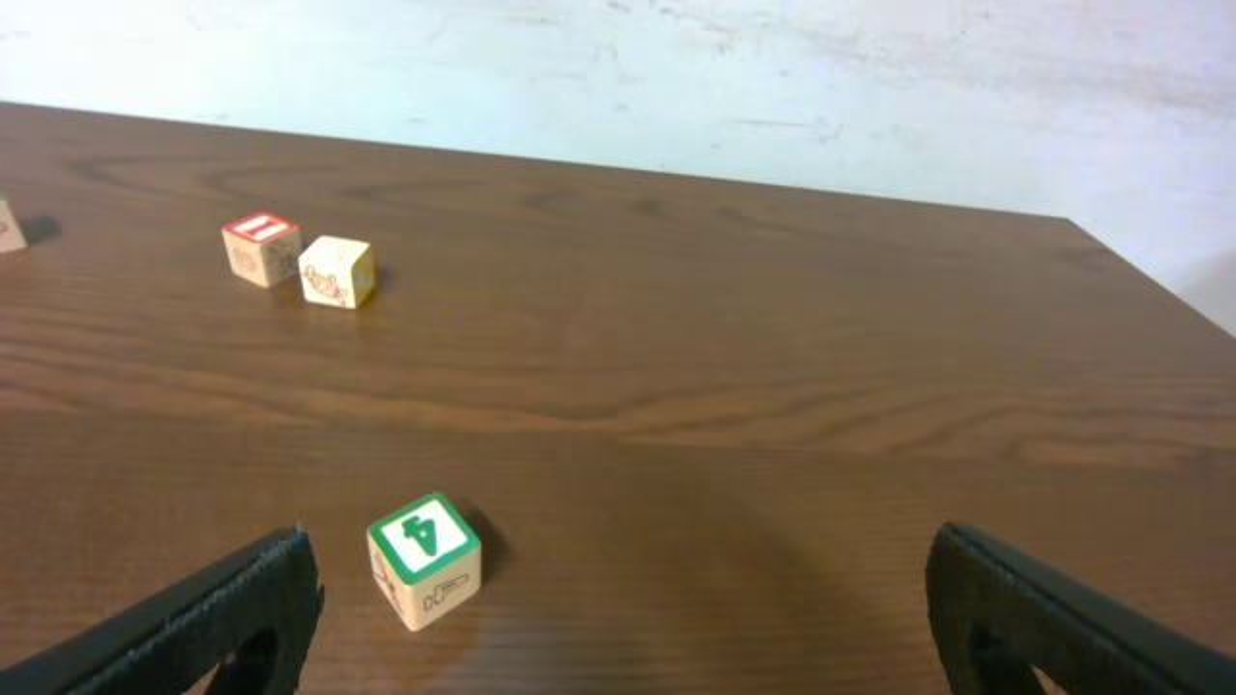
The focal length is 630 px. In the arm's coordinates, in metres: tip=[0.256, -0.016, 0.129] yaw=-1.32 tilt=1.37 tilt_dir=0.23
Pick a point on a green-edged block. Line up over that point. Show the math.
Green-edged block: pixel (421, 533)
Spot straight below the gripper: below the picture
Offset right in the picture: about -0.055 m
Offset up in the picture: about 0.082 m
Picture right, in the arm's axes = (cos(yaw), sin(yaw)) = (cos(-1.32), sin(-1.32)) = (0.248, -0.969)
Picture up, in the arm's axes = (-sin(yaw), cos(yaw)) = (0.969, 0.248)
Move = offset right * picture right + offset up * picture up = -0.055 * (0.248, -0.969) + 0.082 * (0.969, 0.248) = (0.066, 0.074) m
New position = tip + move = (0.256, -0.016) + (0.066, 0.074) = (0.322, 0.058) m
Distance to move = sqrt(0.066^2 + 0.074^2) = 0.099 m
Lined up before the move (within 0.02 m)? 0.099 >= 0.02, so no
